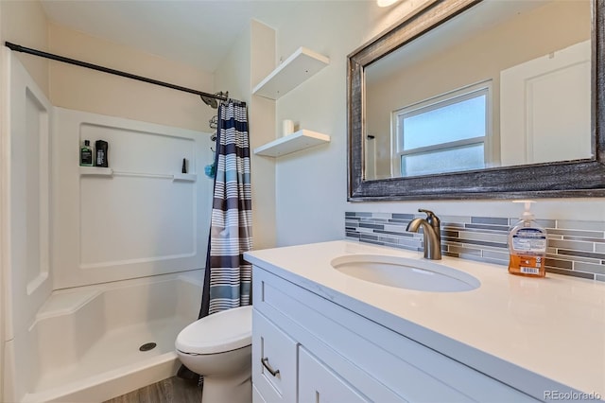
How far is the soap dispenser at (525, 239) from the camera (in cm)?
64.8
